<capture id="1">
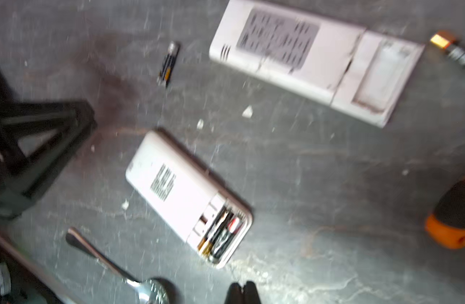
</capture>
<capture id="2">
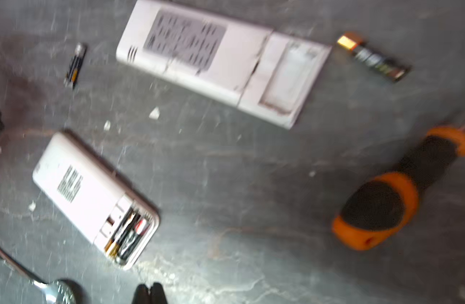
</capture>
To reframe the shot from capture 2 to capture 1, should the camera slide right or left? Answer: Left.
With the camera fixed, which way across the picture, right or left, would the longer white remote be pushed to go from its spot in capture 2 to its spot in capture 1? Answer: Right.
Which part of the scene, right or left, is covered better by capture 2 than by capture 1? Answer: Right.
